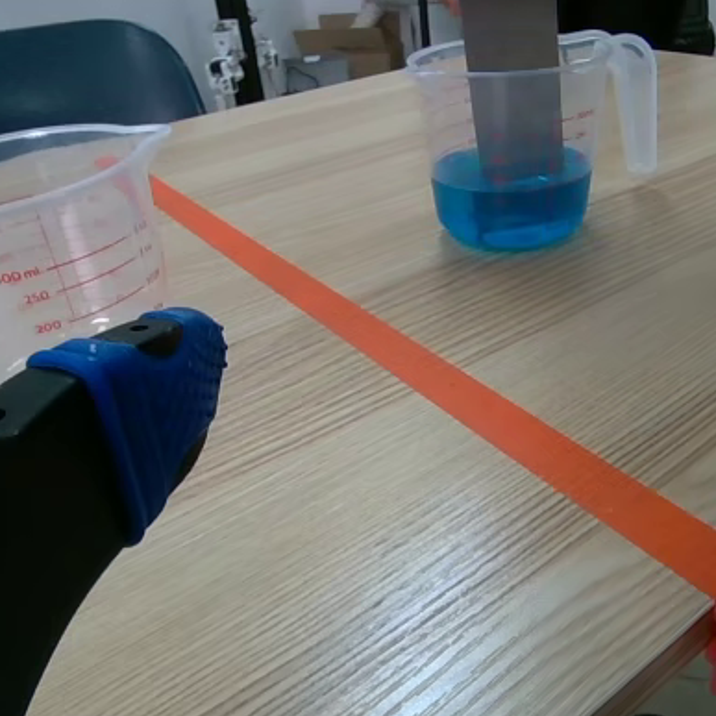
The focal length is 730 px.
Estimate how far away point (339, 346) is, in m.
0.290
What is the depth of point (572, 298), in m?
0.309
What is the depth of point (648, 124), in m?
0.409
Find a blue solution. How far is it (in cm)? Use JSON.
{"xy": [528, 211], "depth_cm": 33.7}
